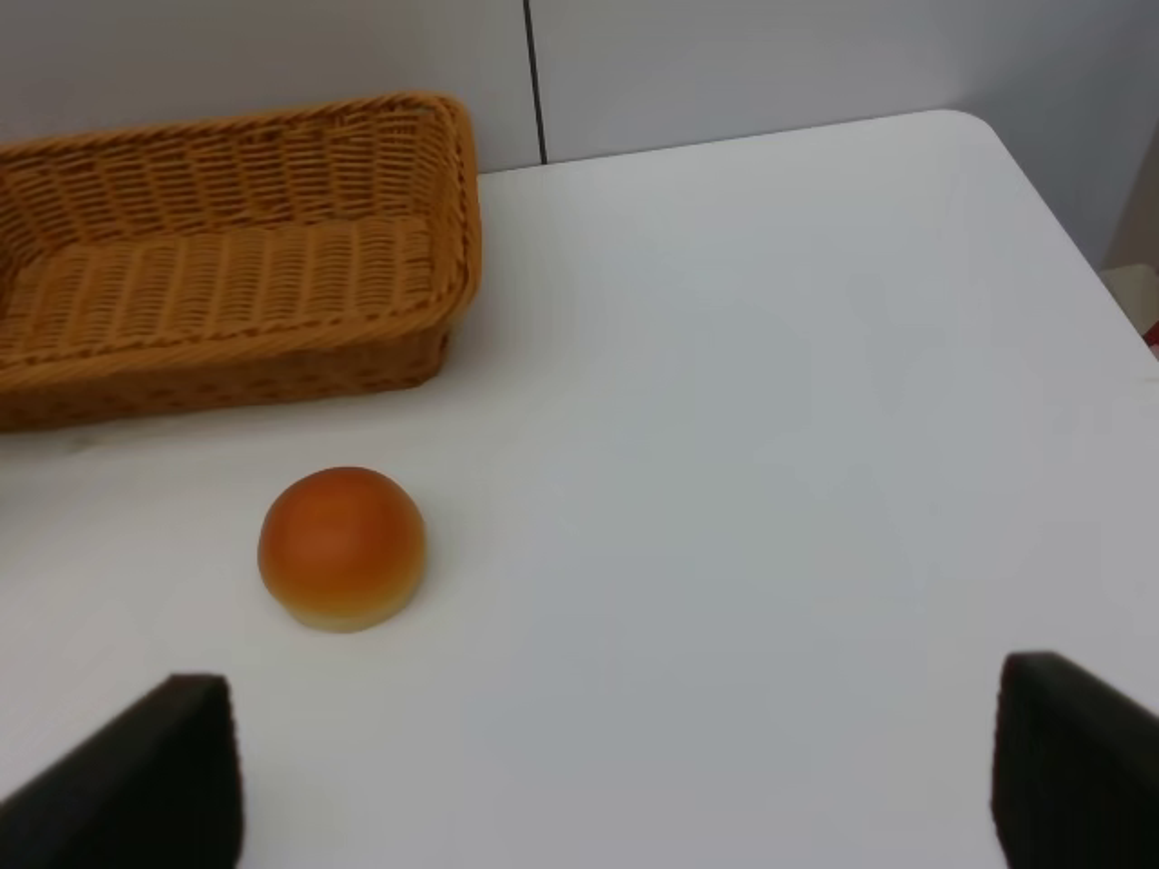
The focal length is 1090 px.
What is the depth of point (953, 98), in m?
0.661
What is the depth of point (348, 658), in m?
0.440
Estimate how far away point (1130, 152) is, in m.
0.707
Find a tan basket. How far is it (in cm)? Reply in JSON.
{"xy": [216, 292], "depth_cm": 59.1}
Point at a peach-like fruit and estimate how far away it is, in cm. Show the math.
Position in the image: (341, 547)
Edge pixels: (259, 549), (426, 549)
Size in pixels = 426 - 259 = 167 px
Actual size ≈ 6.5 cm
Depth = focal length * actual size / size in pixels = 1090 * 6.5 / 167 = 42.4 cm
